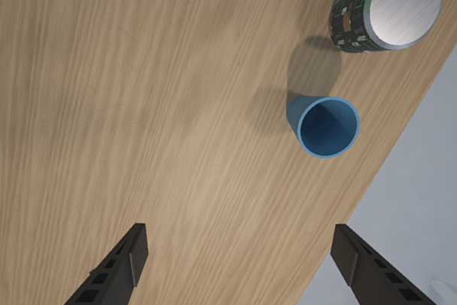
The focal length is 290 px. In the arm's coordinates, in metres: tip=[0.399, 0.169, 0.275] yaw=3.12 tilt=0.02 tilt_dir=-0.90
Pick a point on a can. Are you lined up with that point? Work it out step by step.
Can: at (381, 23)
Where the gripper would land: (229, 120)
Error right in the picture ≈ 0.141 m
Error up in the picture ≈ 0.114 m
Picture right, in the arm's axes = (cos(yaw), sin(yaw)) = (cos(3.12), sin(3.12)) = (-1.000, 0.022)
Picture up, in the arm's axes = (-sin(yaw), cos(yaw)) = (-0.022, -1.000)
Move = error right × picture right + error up × picture up = 0.141 × (-1.000, 0.022) + 0.114 × (-0.022, -1.000) = (-0.144, -0.111) m
Goal = tip + move = (0.399, 0.169) + (-0.144, -0.111) = (0.255, 0.058) m
Distance to move = √((-0.144)² + (-0.111)²) = 0.182 m
Lined up (within 0.02 m)? 0.182 ≥ 0.02, so no
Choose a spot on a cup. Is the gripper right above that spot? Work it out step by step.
Cup: at (323, 124)
Where the gripper would land: (229, 120)
Error right in the picture ≈ 0.124 m
Error up in the picture ≈ 0.004 m
Picture right, in the arm's axes = (cos(yaw), sin(yaw)) = (cos(3.12), sin(3.12)) = (-1.000, 0.022)
Picture up, in the arm's axes = (-sin(yaw), cos(yaw)) = (-0.022, -1.000)
Move = error right × picture right + error up × picture up = 0.124 × (-1.000, 0.022) + 0.004 × (-0.022, -1.000) = (-0.124, -0.001) m
Goal = tip + move = (0.399, 0.169) + (-0.124, -0.001) = (0.275, 0.168) m
Distance to move = √((-0.124)² + (-0.001)²) = 0.124 m
Lined up (within 0.02 m)? 0.124 ≥ 0.02, so no
